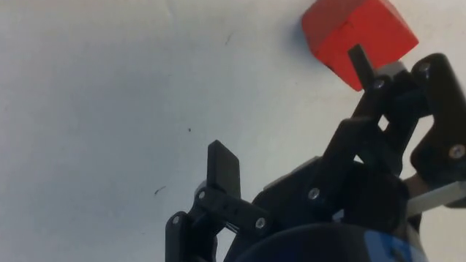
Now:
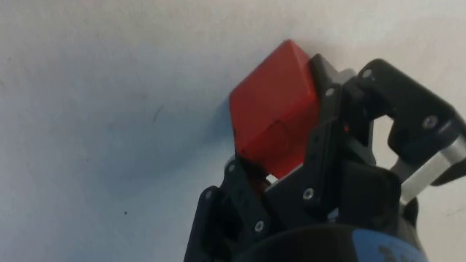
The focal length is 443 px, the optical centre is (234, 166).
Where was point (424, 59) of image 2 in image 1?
[455, 5]
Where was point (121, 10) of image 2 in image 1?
out of view
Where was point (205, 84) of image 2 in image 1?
[272, 12]
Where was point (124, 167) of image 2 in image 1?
[195, 85]
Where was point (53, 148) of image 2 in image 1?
[143, 61]
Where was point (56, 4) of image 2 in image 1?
out of view
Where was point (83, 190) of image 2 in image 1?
[159, 104]
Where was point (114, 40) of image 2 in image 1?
out of view
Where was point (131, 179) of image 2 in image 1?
[199, 97]
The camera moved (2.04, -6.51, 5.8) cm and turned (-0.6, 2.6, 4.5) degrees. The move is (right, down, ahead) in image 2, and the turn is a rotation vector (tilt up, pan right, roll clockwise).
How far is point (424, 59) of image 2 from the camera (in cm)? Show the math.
In image 1: (455, 5)
Lens distortion: small
Corrected for the turn = (455, 5) rotated by (0.6, -2.6, -4.5) degrees = (418, -13)
Shift in y = -13 - 59 = -72 px
Pixels from centre = -13 - 166 = -179 px
Depth = (focal length · move down - pixels from centre · move ahead) / shift = (443 · (-6.51) - (-179) · 5.8) / (-72) = (-2883.93 - (-1038.2)) / (-72) = -1845.73 / (-72) = 25.6 cm
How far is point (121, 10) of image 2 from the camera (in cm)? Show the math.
In image 1: out of view, so can't triangulate
Estimated depth ≈ 21.9 cm
